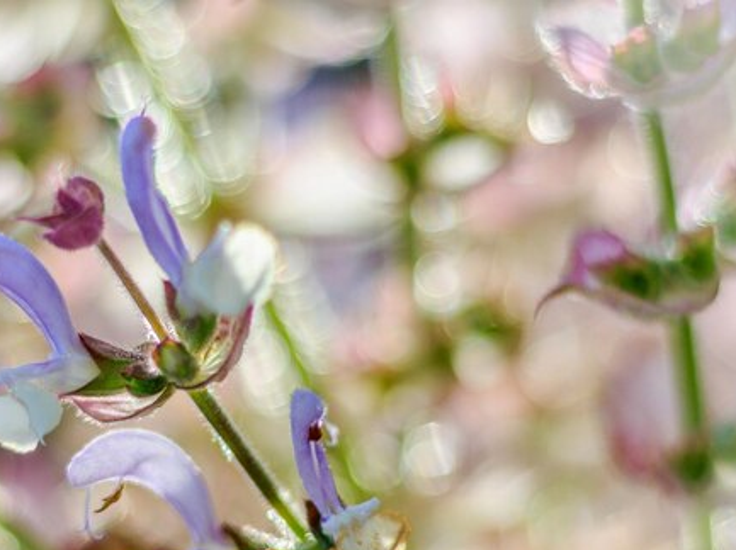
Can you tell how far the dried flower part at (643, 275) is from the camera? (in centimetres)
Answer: Around 24.2 centimetres
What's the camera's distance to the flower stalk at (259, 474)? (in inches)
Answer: Around 8.2 inches
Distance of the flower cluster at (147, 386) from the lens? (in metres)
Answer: Around 0.212 metres
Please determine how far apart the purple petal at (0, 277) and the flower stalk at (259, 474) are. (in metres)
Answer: Around 0.029 metres
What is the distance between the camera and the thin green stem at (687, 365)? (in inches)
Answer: Around 9.9 inches
